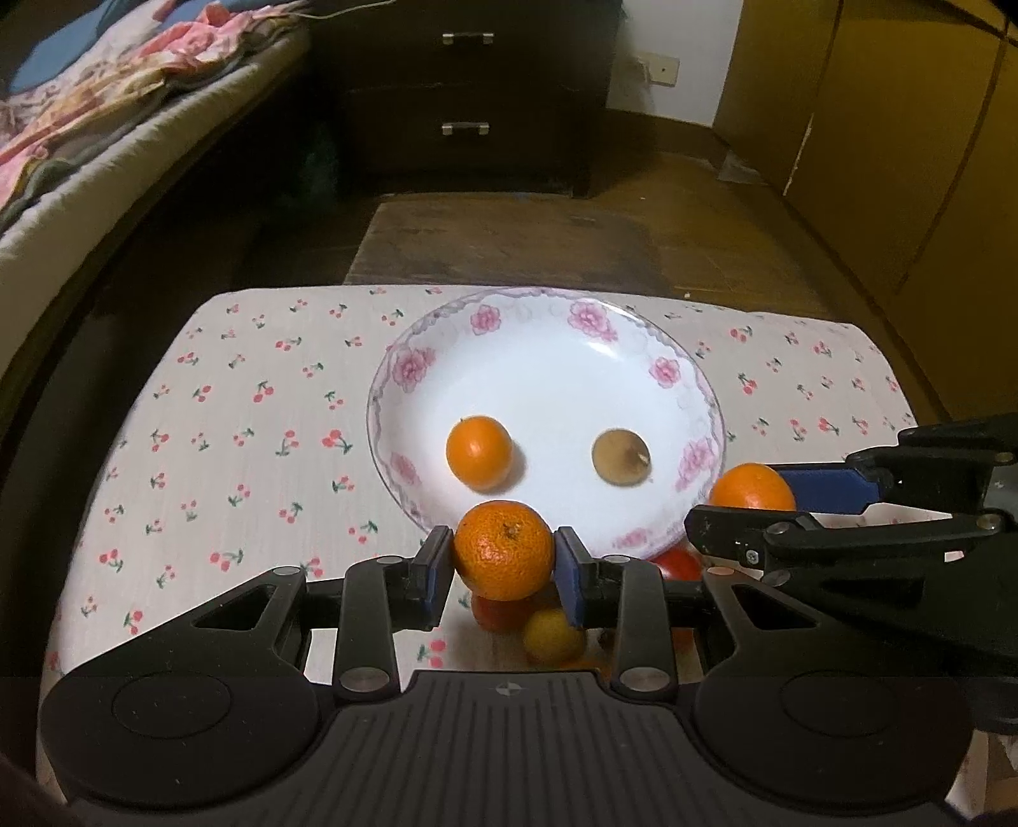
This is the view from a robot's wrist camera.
Query: quick check: the small orange at pixel 480,451 or the rough-skinned mandarin at pixel 504,551 closer to cam?
Result: the rough-skinned mandarin
Query: From this vantage point, how far off is the brown round fruit at pixel 621,457, in metres? No need to be exact.
Result: 0.23m
Query: Identify whichever of the dark drawer chest at pixel 468,84 and the cherry-print cloth at pixel 223,413 lies farther from the camera.
Result: the dark drawer chest
Query: Estimate depth: the flowered plate at pixel 637,355. Answer in metres. No need to be exact.
Result: 0.28m
Query: What is the distance between the dark drawer chest at pixel 468,84 and the flowered plate at pixel 637,355, measured point to point, in metres? No need to be exact.
Result: 0.77m
Query: How wide do my fingers need to spread to hold the brown round fruit at pixel 621,457, in metres? No need to be exact.
Result: 0.03m
